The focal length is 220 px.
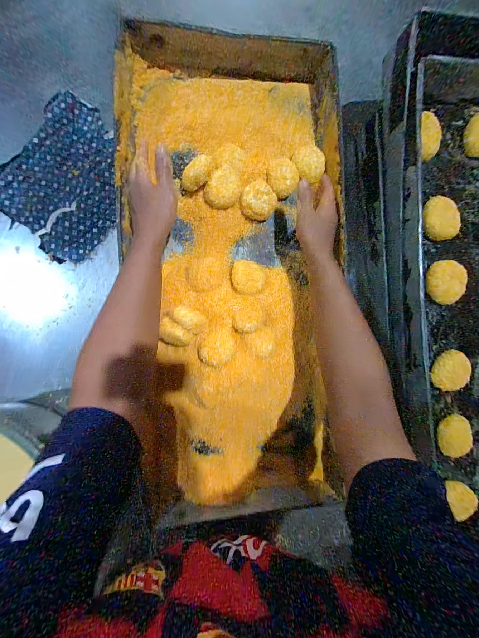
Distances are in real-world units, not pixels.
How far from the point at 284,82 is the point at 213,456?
2.512ft

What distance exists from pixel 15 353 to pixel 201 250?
395mm

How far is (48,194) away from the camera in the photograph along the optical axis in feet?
1.288

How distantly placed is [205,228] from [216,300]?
14.3cm

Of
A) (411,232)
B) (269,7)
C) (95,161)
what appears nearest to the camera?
(411,232)

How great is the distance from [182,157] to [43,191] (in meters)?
0.250

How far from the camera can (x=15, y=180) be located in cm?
38.7

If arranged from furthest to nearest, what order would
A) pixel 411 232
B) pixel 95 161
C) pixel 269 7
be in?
1. pixel 269 7
2. pixel 95 161
3. pixel 411 232

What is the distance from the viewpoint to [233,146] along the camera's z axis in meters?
0.414

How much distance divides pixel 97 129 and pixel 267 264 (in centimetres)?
39.1

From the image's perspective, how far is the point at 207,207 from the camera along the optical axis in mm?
410

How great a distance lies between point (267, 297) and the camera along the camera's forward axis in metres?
0.424

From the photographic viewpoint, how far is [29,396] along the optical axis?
0.397 metres

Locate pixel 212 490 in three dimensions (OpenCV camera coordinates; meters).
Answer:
(-0.051, 0.326, 0.424)

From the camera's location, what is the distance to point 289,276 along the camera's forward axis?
452mm

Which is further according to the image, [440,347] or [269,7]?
[269,7]

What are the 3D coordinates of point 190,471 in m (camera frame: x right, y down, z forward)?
(-0.094, 0.297, 0.433)

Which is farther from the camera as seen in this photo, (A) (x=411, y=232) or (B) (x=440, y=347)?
(B) (x=440, y=347)

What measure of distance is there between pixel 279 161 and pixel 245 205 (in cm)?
10.8

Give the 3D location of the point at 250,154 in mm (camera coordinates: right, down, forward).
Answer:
(20, -309, 419)

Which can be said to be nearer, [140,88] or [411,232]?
[411,232]

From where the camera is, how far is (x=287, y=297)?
442 millimetres

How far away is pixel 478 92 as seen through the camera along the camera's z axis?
37.0 centimetres
